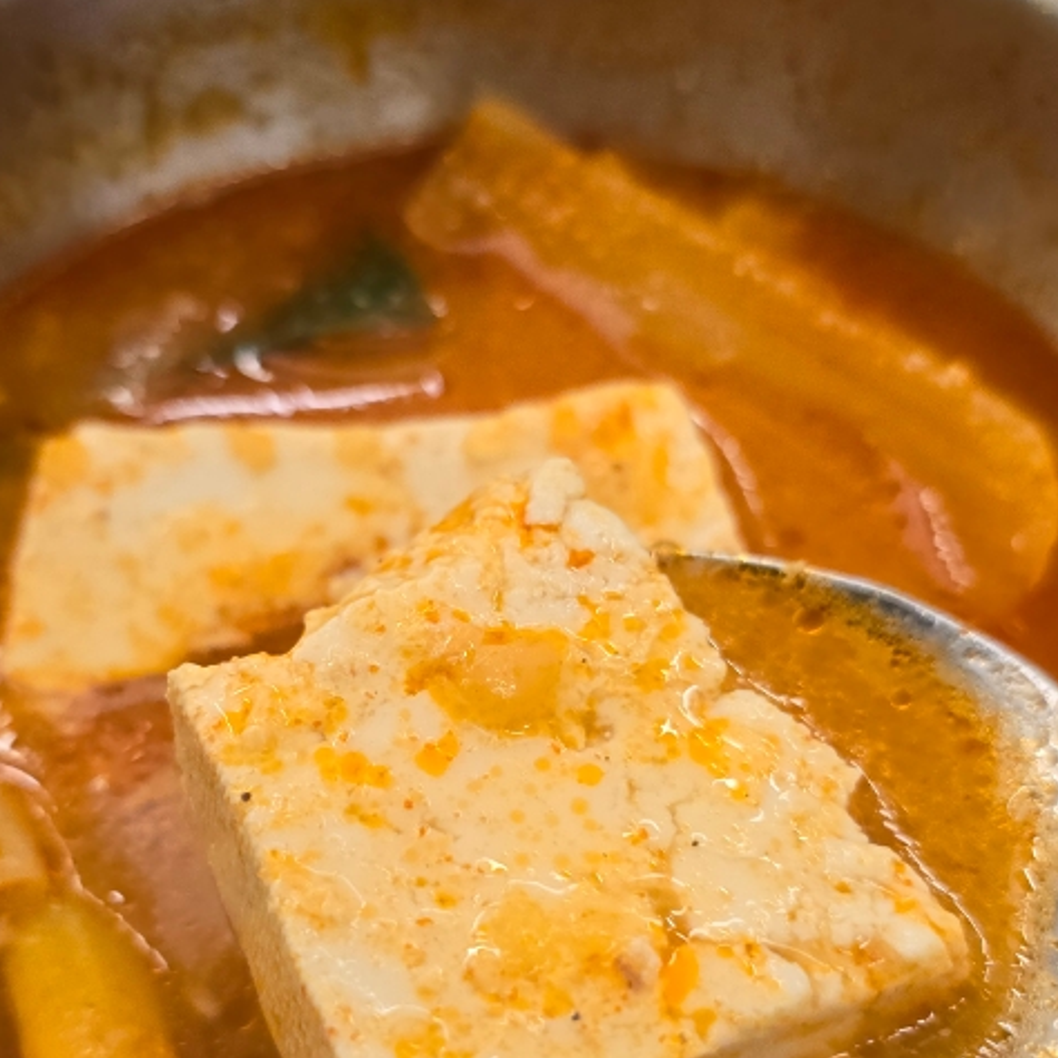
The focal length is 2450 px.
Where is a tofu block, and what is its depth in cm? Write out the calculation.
Location: (536, 862)
Endpoints: (181, 668), (838, 1050)
Size in the image = sqrt((838 - 181)**2 + (1050 - 668)**2) = 760 px
Actual size ~ 5.1 cm
Depth = focal length * actual size / size in the image = 2450 * 5.1 / 760 = 16.4 cm
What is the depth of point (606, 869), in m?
0.164
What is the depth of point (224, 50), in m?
0.225
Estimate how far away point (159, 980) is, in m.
0.183
